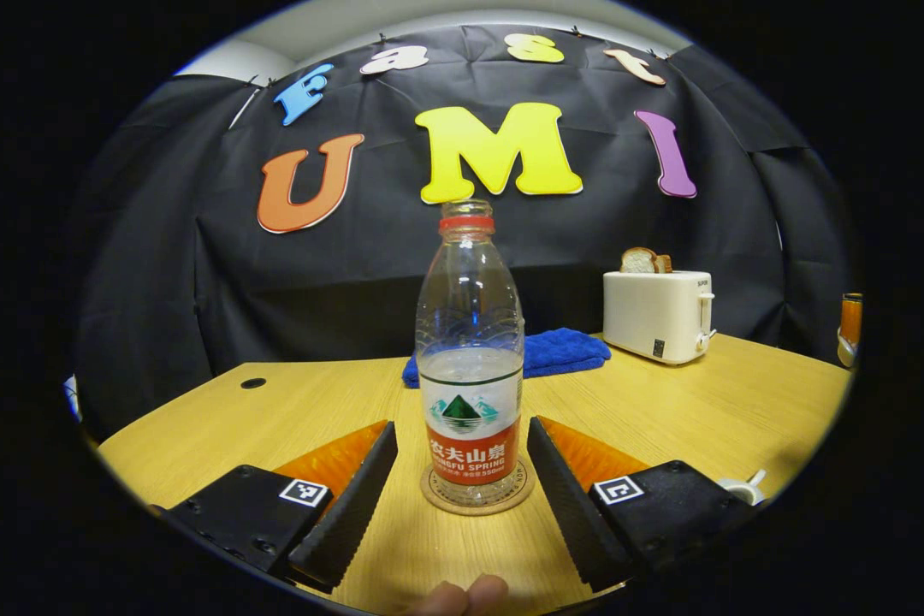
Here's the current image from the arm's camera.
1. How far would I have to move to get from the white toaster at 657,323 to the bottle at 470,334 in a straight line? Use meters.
0.341 m
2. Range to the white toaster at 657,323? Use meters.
0.328 m
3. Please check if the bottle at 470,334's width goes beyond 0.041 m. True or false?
True
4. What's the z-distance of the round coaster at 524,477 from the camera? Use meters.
0.170 m
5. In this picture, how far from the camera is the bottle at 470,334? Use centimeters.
12.6 cm
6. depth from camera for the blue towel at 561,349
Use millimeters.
399 mm
